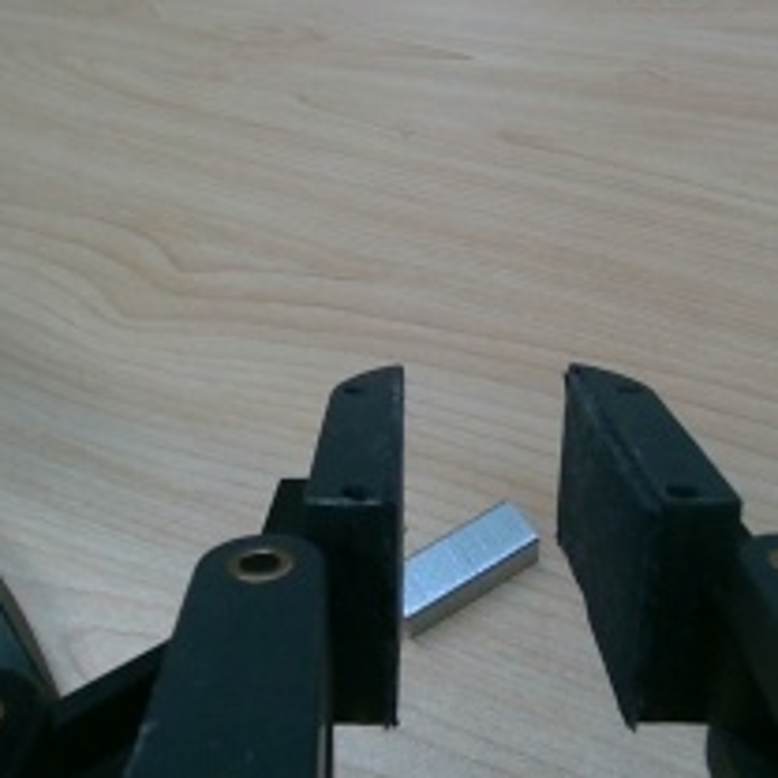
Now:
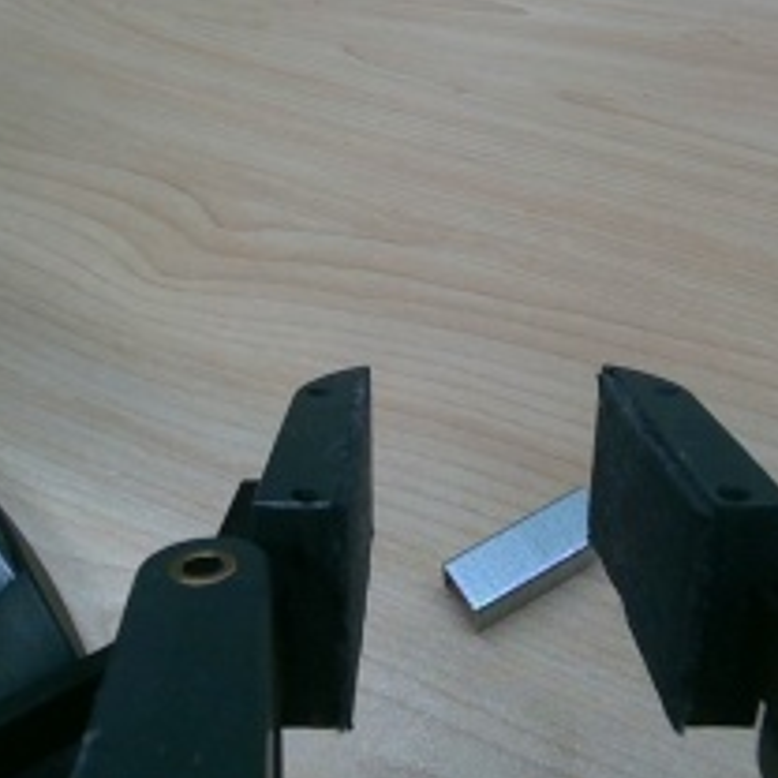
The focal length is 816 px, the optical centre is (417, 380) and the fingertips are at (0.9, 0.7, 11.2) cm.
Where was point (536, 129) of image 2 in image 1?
[477, 168]
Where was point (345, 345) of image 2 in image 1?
[295, 377]
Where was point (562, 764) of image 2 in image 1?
[495, 759]
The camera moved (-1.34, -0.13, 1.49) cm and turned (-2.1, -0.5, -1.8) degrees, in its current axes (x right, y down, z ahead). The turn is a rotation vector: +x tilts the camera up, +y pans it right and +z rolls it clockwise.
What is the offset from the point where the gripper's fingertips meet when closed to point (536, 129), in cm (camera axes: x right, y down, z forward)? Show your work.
In image 1: (477, 168)
Lens distortion: small
Without the rotation = (477, 168) rotated by (2.1, 0.5, 1.8) degrees = (492, 138)
Disparity in x = 492 - 536 = -44 px
Pixels from centre = 492 - 417 = 75 px
Depth = (focal length × move right - pixels from centre × move ahead) / disparity = (816 × (-1.34) - 75 × 1.49) / (-44) = (-1093.44 - 111.75) / (-44) = -1205.19 / (-44) = 27.4 cm
Right of the camera = (x - centre x) × depth / focal length = (536 - 417) × 27.4 / 816 = 4.0 cm
Down from the camera = (y - centre y) × depth / focal length = (129 - 380) × 27.4 / 816 = -8.4 cm
Offset = (right, down, depth) - fingertips = (4.0, -8.4, 27.4) - (0.9, 0.7, 11.2) = (3.1, -9.1, 16.2) cm
Would the fingertips close on that exact spot? no
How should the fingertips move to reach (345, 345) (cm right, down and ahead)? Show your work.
In image 1: (295, 377)
Lens distortion: small
Without the rotation = (295, 377) rotated by (2.1, 0.5, 1.8) degrees = (303, 343)
Disparity in x = 303 - 345 = -42 px
Pixels from centre = 303 - 417 = -114 px
Depth = (focal length × move right - pixels from centre × move ahead) / disparity = (816 × (-1.34) - (-114) × 1.49) / (-42) = (-1093.44 - (-169.86)) / (-42) = -923.58 / (-42) = 22.0 cm
Right of the camera = (x - centre x) × depth / focal length = (345 - 417) × 22.0 / 816 = -1.9 cm
Down from the camera = (y - centre y) × depth / focal length = (345 - 380) × 22.0 / 816 = -0.9 cm
Offset = (right, down, depth) - fingertips = (-1.9, -0.9, 22.0) - (0.9, 0.7, 11.2) = (-2.8, -1.6, 10.8) cm
Would the fingertips close on that exact spot? no
